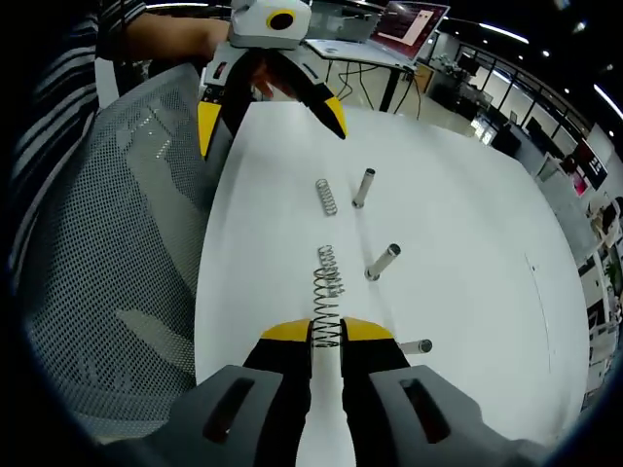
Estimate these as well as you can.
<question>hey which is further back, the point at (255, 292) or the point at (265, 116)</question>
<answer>The point at (265, 116)</answer>
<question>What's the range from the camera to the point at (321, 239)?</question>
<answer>About 23.1 cm</answer>
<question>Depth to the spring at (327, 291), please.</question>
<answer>About 19.8 cm</answer>
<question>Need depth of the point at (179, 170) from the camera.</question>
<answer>About 21.7 cm</answer>
